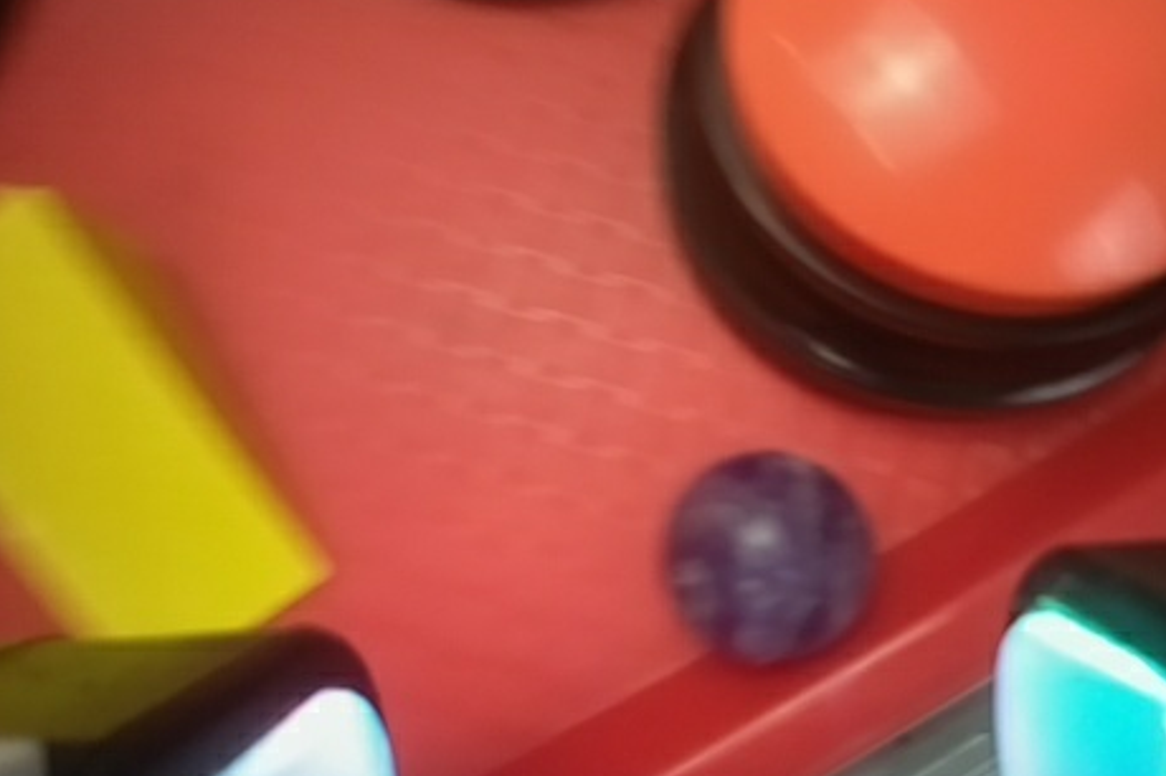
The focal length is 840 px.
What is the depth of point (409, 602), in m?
0.116
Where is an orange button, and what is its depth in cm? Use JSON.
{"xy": [999, 54], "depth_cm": 10.0}
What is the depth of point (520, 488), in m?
0.121
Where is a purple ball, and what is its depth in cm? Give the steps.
Pixel: (771, 559)
Endpoints: (735, 457), (802, 659)
Size in pixels = sqrt((802 - 735)^2 + (659 - 457)^2) = 213 px
Real size: about 2.5 cm
Distance = focal length * real size / size in pixels = 840 * 2.5 / 213 = 9.9 cm
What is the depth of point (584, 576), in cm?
11.8
